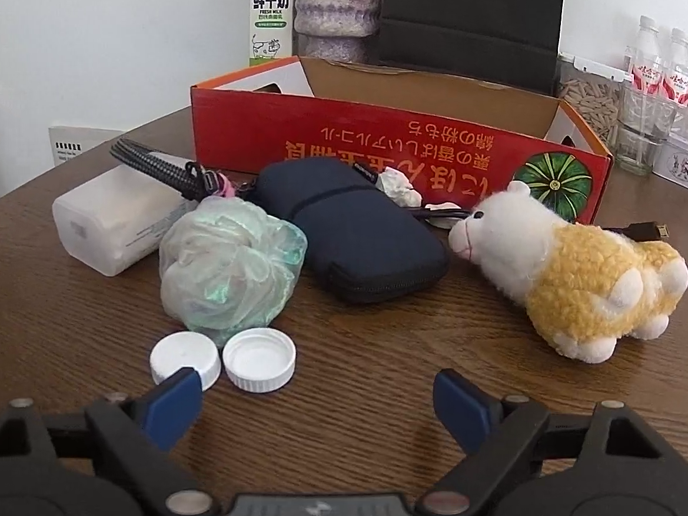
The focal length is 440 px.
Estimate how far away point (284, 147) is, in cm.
31.9
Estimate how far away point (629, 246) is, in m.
0.168
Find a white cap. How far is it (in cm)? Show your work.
Location: (258, 356)
Endpoints: (223, 360), (295, 360)
Apparent size = 295 - 223 = 72 px
Actual size ≈ 2.8 cm
Depth = focal length * actual size / apparent size = 440 * 2.8 / 72 = 17.1 cm
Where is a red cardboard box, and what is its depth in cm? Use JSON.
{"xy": [461, 136], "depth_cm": 26.7}
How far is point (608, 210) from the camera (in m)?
0.336
